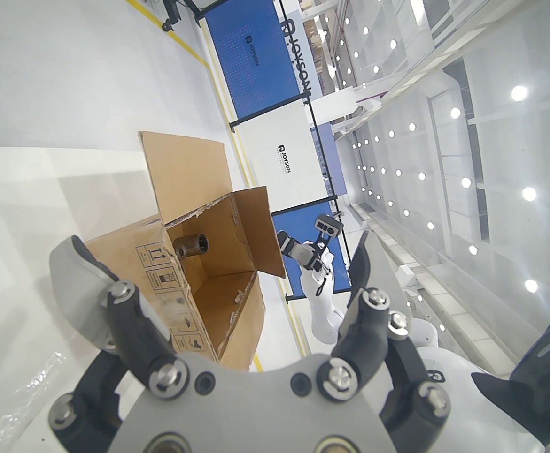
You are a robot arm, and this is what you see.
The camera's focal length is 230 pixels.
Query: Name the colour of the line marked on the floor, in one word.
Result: Yellow
Query: Looking at this photo, what's the depth of the box at (211, 297)?
Result: About 1.7 feet.
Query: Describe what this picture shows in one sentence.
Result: A robotic gripper is in front of an open cardboard box with a cylindrical object inside, in a large bright indoor space with blue and white panels and a white robot arm.
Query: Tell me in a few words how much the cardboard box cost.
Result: Can't tell from the photo.
